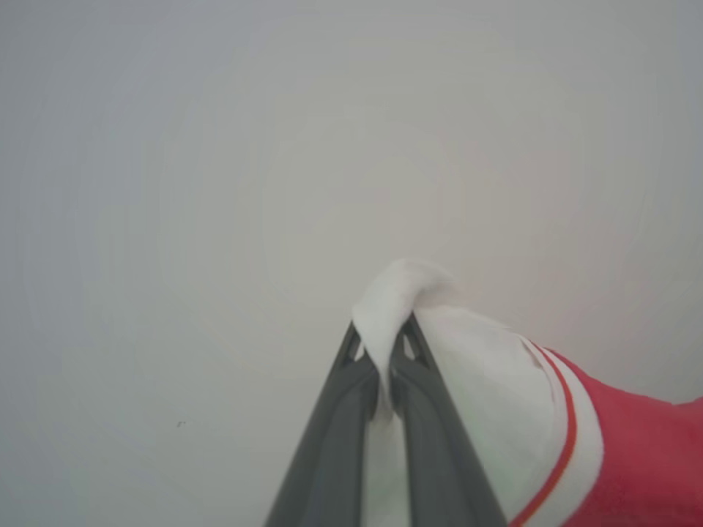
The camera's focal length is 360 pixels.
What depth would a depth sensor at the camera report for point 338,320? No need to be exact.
253 mm
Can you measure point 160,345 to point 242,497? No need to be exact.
128 mm
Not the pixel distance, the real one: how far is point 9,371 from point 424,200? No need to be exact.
334 mm
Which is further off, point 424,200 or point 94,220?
point 424,200
